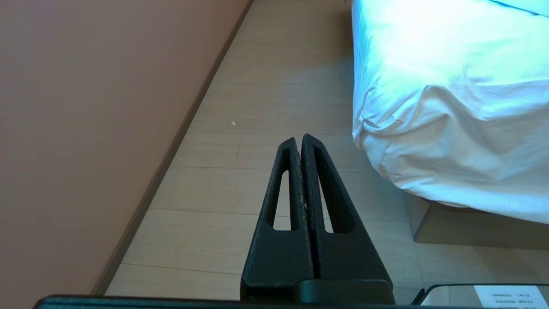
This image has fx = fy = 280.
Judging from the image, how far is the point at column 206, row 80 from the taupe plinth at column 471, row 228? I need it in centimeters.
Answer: Estimated: 127.7 cm.
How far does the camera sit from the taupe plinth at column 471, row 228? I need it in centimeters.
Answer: The taupe plinth at column 471, row 228 sits about 69.7 cm away.
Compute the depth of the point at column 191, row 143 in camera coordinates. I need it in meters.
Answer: I'd say 1.190 m.
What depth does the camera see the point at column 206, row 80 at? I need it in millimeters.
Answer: Roughly 1457 mm from the viewpoint.
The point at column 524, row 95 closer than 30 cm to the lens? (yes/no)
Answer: No
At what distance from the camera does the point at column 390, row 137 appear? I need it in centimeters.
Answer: Depth: 49.2 cm.
